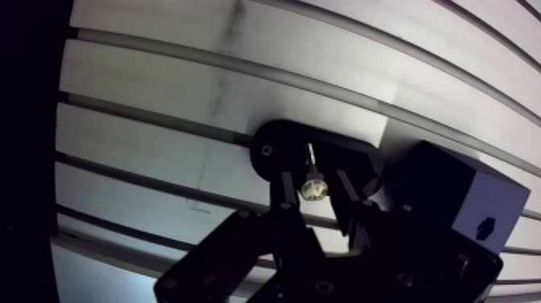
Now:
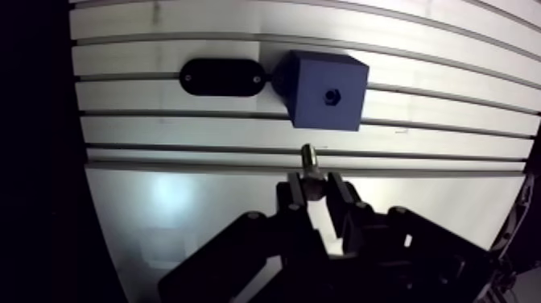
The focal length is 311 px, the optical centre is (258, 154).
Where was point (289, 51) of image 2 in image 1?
[420, 141]
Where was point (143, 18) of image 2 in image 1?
[209, 24]
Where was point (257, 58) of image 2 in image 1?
[377, 143]
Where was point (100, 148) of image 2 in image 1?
[77, 219]
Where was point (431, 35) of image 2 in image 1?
out of view
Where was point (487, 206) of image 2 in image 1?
out of view
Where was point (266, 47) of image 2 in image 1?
[392, 127]
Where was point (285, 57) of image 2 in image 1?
[411, 150]
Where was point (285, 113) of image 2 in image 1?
hidden
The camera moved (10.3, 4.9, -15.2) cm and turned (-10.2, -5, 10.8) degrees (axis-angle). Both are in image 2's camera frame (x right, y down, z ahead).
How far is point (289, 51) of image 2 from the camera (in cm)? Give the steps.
In image 1: (420, 141)
Lens distortion: too large to triangulate
Depth by eye ≈ 35.7 cm
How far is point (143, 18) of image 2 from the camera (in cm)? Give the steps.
In image 1: (209, 24)
Lens distortion: too large to triangulate
Depth by eye ≈ 33.0 cm
